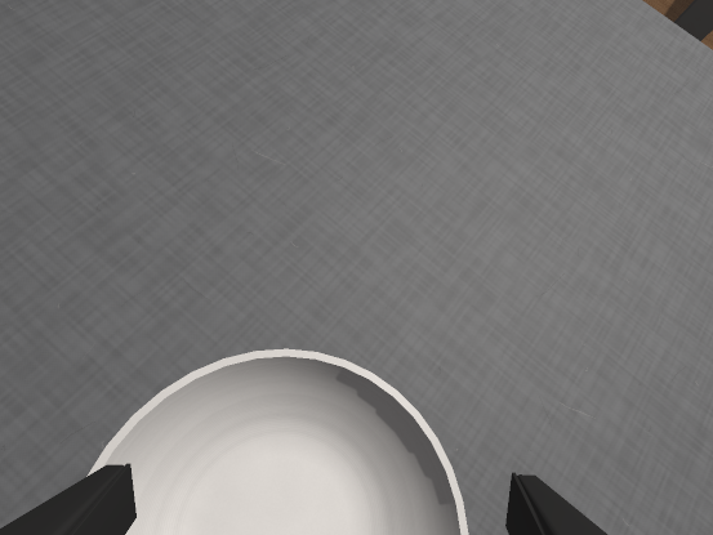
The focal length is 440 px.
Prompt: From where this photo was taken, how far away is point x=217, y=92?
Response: 25.5 centimeters

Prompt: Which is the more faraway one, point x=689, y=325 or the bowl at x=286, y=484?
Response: point x=689, y=325

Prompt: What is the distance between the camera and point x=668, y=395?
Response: 23.1 centimeters

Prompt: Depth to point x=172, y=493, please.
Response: 17.1 centimeters

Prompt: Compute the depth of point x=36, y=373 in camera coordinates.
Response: 18.6 centimeters

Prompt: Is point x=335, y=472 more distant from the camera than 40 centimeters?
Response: no

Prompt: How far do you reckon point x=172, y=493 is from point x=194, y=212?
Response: 12.8 centimeters

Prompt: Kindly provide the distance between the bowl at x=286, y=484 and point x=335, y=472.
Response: 2.1 centimeters

